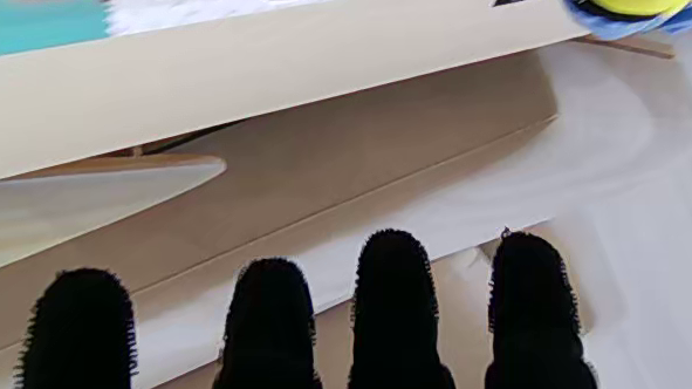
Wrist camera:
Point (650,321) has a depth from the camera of 636 millimetres.
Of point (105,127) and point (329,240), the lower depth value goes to point (105,127).
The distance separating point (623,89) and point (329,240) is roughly 414 millimetres.
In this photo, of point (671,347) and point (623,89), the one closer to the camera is point (671,347).
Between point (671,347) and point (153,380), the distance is 497 millimetres.
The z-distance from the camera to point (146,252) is 560 millimetres.
